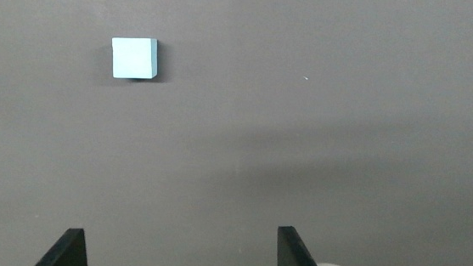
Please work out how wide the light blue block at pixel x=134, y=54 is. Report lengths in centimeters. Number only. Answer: 6.4
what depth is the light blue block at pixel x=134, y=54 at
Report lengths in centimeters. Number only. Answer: 48.7
